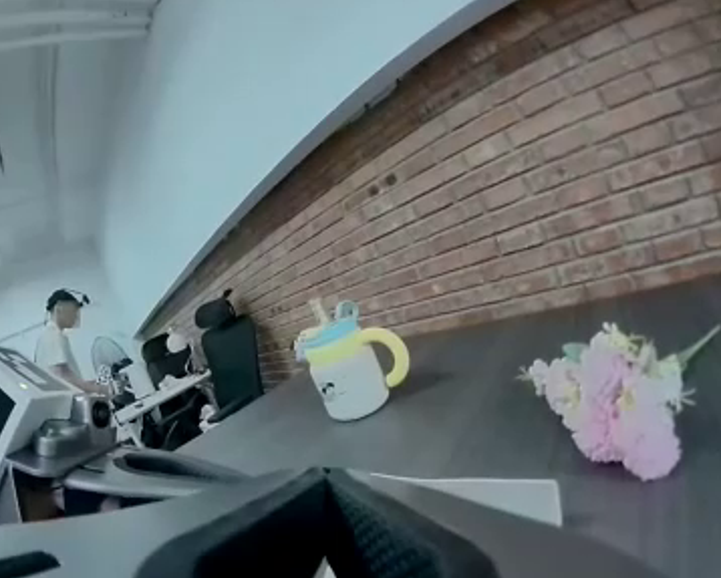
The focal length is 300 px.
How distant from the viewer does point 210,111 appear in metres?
1.112

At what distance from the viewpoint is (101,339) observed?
320.9 centimetres

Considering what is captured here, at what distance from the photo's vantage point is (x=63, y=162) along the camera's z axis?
2.055m

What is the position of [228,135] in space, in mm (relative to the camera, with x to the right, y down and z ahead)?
(-505, -620, 1090)

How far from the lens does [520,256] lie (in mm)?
750

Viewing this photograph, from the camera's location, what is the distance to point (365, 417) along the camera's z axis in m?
0.477

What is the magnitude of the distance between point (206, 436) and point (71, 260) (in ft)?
15.459

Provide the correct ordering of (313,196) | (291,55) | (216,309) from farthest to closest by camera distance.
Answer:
1. (216,309)
2. (313,196)
3. (291,55)

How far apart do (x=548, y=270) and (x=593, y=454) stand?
23.84 inches

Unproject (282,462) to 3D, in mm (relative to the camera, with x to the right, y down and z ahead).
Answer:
(-117, 269, 416)

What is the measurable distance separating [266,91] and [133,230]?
1977 mm

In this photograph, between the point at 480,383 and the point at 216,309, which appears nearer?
the point at 480,383

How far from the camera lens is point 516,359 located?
1.532 feet

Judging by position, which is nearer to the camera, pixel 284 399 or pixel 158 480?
pixel 158 480

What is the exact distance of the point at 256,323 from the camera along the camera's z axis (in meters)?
1.599

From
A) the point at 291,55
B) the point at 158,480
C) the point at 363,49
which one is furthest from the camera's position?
the point at 291,55

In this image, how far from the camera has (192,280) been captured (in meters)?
1.994

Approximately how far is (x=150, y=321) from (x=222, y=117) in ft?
8.699

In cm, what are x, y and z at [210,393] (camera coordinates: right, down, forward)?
(-97.4, 67.4, 175.7)

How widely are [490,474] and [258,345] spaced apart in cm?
157.2

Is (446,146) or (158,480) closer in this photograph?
(158,480)

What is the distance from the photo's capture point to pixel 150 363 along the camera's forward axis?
1.871 meters

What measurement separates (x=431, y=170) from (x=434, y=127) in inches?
4.49
